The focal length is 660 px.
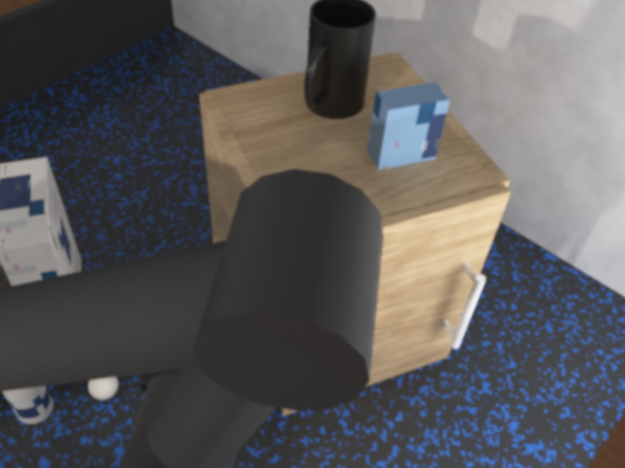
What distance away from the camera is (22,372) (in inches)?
18.51

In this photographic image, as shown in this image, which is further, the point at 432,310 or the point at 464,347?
the point at 464,347

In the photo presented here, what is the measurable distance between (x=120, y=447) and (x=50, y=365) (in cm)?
41.1

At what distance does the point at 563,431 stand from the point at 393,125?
48.9 centimetres

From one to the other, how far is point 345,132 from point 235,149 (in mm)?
126

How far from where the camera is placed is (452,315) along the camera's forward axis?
0.847 metres

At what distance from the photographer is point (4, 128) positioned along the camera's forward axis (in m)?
1.220

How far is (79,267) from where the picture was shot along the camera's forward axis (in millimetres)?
992

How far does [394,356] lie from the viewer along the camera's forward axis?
0.865m

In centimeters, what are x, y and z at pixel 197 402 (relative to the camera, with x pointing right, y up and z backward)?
(-8.5, -12.5, -48.9)

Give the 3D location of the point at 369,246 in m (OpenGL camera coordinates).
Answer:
(0.035, -0.007, -0.412)

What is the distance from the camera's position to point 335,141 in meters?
0.733

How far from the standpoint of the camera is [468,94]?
1024 mm

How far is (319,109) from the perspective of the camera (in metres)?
0.754

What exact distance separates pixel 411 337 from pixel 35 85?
909 millimetres
